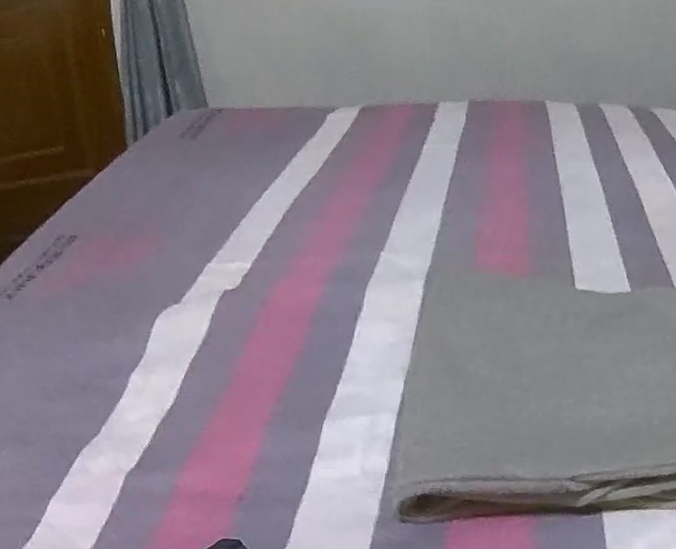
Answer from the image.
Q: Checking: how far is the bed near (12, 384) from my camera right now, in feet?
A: 2.1
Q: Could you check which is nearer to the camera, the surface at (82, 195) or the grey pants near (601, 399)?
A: grey pants near (601, 399)
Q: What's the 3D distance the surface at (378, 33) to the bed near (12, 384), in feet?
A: 5.4
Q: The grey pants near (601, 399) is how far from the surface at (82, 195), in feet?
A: 3.0
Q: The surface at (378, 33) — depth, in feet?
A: 6.6
